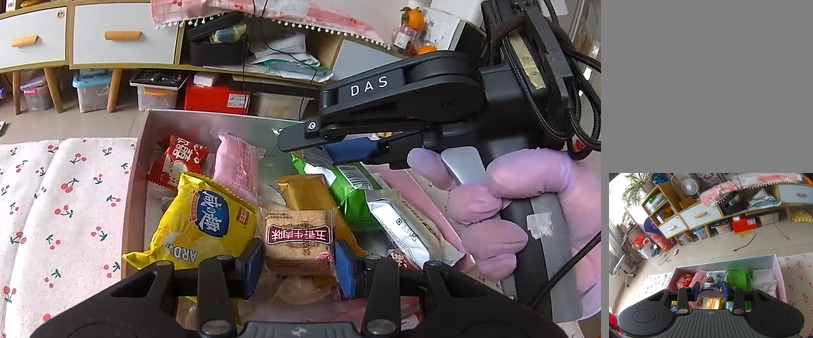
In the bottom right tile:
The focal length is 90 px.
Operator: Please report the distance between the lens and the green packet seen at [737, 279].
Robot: ~6.1 inches.
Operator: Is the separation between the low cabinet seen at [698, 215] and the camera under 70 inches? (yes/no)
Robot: Yes.
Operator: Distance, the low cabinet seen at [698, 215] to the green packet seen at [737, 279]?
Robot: ~31.3 inches.
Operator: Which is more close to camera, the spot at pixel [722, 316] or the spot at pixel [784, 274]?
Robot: The spot at pixel [722, 316].
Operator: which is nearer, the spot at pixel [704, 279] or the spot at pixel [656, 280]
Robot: The spot at pixel [704, 279].
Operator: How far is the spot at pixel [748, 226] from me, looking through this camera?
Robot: ~30.7 inches.
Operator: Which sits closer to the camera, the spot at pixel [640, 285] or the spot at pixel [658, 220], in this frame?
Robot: The spot at pixel [658, 220].
